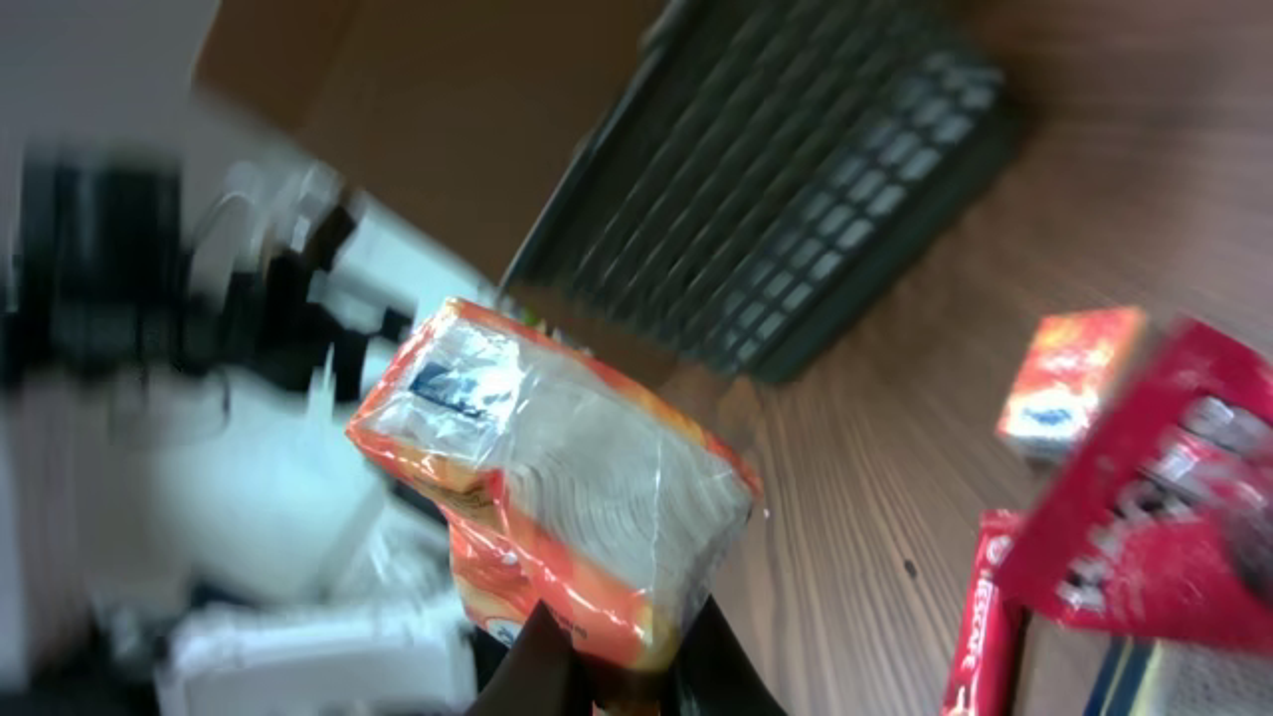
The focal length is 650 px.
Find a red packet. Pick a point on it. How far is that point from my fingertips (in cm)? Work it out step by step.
Where the fingertips would meet: at (628, 594), depth ≈ 9.5 cm
Red packet: at (1138, 557), depth ≈ 20.1 cm
Ahead = object depth − fingertip depth = 20.1 − 9.5 = 10.6 cm
Right of the fingertips ≈ 16.0 cm
Down from the fingertips ≈ 2.8 cm
Straight-line distance = √(ahead² + right² + down²) = √(10.6² + 16.0² + 2.8²) = 19.4 cm
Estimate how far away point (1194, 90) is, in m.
0.374
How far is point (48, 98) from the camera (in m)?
2.278
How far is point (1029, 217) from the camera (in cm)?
43.8
